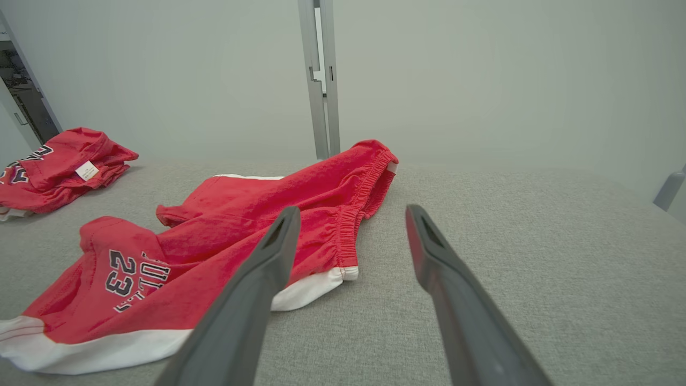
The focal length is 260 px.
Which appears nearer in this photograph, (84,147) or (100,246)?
(100,246)

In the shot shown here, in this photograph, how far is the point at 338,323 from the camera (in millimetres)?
210

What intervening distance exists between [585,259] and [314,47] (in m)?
0.677

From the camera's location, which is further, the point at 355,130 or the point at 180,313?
the point at 355,130

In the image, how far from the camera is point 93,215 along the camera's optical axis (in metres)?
0.359

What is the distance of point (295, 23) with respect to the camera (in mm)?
647

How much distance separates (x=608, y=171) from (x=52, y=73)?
1.704 meters

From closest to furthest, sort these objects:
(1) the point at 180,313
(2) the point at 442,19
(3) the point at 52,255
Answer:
1. (1) the point at 180,313
2. (3) the point at 52,255
3. (2) the point at 442,19

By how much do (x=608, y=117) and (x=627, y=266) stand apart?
1.990ft

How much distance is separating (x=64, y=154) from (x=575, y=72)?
1.070 m

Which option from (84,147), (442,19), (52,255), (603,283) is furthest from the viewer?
(442,19)

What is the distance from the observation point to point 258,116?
2.560ft

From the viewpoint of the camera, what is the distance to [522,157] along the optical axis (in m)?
0.717

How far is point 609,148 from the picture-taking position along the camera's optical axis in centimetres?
66.6

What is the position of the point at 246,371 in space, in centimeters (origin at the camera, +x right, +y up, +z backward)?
(-2.2, -4.1, -6.0)

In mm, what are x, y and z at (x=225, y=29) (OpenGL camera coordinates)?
(-305, 423, -678)

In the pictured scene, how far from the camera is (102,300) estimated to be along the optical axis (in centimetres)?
22.1

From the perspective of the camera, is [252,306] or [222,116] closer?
[252,306]

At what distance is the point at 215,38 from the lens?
69.2 cm

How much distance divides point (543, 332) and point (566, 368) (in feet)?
0.085

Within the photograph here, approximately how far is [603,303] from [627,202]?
0.733ft

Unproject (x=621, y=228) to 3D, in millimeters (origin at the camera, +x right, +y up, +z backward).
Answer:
(320, -42, -292)

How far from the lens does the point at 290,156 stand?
823 mm
